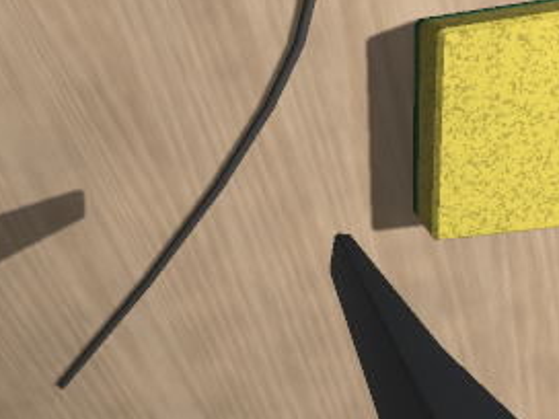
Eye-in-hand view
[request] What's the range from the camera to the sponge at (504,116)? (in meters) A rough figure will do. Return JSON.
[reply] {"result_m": 0.23}
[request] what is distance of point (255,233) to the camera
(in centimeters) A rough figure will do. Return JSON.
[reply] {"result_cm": 27}
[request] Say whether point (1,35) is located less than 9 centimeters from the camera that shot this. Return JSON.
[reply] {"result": false}
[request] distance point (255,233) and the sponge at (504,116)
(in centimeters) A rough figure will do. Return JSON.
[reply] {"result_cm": 12}
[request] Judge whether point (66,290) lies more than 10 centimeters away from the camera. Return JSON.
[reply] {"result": true}
